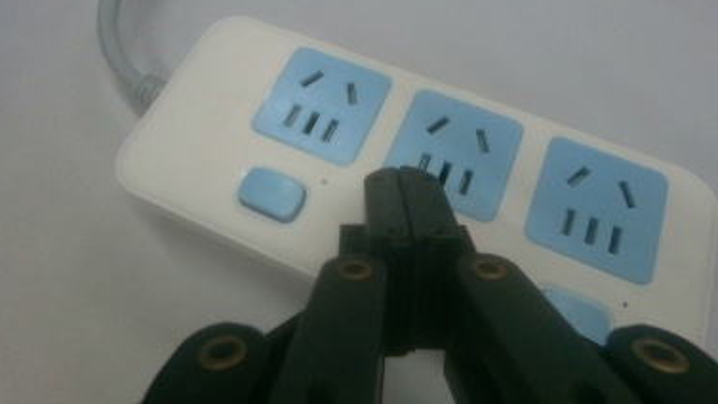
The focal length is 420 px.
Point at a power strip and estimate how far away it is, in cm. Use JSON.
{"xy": [282, 115], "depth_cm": 12.7}
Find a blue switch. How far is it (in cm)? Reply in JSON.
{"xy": [271, 191], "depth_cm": 11.6}
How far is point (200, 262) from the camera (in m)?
0.140
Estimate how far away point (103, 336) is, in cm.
13.2
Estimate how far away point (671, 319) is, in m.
0.103
